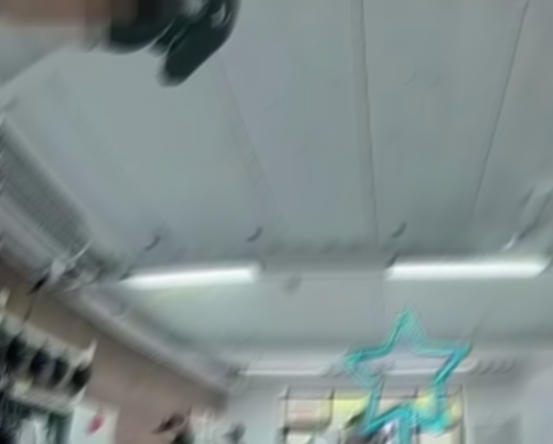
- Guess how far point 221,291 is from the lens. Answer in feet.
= 12.2
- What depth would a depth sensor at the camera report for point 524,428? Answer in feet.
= 11.5
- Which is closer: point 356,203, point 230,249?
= point 356,203
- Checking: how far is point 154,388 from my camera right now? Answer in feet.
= 14.6
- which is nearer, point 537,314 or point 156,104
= point 156,104
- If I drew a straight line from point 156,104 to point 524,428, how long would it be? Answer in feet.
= 21.5
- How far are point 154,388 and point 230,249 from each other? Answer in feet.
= 9.5
